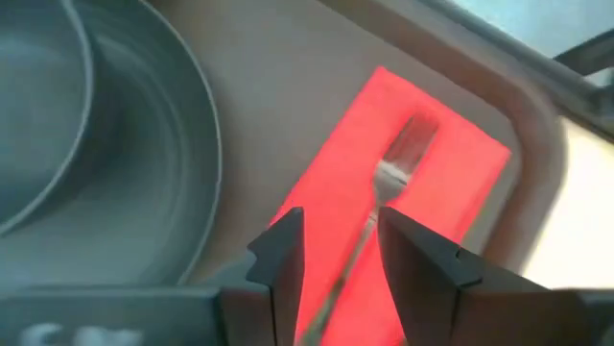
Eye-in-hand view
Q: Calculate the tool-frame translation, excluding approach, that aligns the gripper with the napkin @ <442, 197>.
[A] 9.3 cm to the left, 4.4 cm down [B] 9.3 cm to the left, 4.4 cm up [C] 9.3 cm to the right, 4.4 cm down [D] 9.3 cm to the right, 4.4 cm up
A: [C]
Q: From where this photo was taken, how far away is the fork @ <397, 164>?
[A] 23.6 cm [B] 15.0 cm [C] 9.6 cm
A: [A]
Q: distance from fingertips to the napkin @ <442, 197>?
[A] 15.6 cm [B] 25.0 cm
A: [A]
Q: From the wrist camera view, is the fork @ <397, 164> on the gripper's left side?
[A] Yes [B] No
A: [B]
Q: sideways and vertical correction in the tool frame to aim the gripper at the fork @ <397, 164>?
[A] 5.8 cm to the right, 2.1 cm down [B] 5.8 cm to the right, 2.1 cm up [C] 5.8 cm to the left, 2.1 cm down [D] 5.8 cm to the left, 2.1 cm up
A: [A]
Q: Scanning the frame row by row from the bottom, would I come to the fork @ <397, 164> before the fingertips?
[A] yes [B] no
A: [B]
